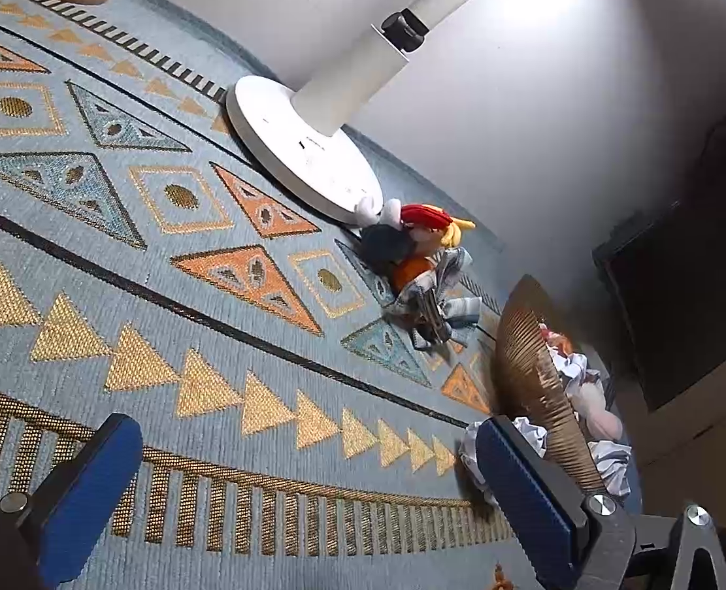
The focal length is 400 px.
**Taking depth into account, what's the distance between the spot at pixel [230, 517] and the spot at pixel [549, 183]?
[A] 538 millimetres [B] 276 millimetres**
A

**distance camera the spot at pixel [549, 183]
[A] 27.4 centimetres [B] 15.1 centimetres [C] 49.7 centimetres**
C

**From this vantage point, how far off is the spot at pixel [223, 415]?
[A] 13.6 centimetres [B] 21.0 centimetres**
A

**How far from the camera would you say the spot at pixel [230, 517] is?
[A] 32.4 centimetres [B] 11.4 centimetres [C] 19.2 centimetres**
B

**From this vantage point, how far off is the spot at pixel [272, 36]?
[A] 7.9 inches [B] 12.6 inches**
B

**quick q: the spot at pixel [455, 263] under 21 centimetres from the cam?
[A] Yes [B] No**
B

